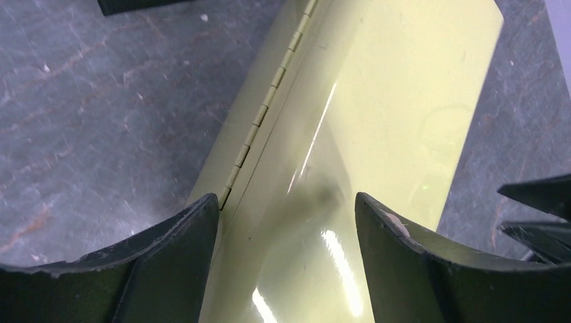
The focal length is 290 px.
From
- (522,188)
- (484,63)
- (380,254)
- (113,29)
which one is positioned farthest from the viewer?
(522,188)

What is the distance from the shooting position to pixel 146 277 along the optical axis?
0.073 metres

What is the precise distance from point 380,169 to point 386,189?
0.014 metres

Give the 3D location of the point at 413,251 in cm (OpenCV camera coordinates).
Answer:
(3.3, 2.4, 7.8)

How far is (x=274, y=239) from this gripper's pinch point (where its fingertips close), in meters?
0.021

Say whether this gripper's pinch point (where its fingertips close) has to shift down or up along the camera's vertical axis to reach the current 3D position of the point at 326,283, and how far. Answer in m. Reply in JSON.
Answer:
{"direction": "down", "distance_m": 0.047}

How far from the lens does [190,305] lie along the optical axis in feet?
0.343

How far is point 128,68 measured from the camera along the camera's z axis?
0.290 m

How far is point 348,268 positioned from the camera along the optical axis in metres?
0.165

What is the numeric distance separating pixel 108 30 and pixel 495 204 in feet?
2.023

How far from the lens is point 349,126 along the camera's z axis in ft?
0.532

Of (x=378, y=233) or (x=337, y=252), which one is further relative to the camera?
(x=337, y=252)

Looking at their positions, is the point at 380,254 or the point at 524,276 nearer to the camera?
the point at 524,276

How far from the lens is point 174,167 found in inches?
12.08

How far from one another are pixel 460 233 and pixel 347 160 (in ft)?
1.351

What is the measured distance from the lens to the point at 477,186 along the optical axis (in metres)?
0.487

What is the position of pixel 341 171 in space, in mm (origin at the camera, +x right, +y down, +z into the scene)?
(28, 5, 160)

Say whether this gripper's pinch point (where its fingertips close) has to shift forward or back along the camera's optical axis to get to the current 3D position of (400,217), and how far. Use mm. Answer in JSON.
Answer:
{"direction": "back", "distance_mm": 44}

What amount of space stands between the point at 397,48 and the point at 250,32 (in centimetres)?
21.1

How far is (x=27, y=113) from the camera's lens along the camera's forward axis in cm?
26.0

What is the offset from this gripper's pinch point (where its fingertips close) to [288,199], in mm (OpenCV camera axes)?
(1, 0, -5)

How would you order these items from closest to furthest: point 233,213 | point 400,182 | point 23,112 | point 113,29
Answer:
point 233,213 < point 400,182 < point 23,112 < point 113,29

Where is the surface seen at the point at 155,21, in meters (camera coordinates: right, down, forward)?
(-0.139, -0.146, 0.299)

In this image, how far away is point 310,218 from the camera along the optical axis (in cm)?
15.1

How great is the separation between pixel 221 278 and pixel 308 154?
0.243 feet

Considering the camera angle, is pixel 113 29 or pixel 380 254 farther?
pixel 113 29

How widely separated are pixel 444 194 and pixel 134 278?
20.6cm
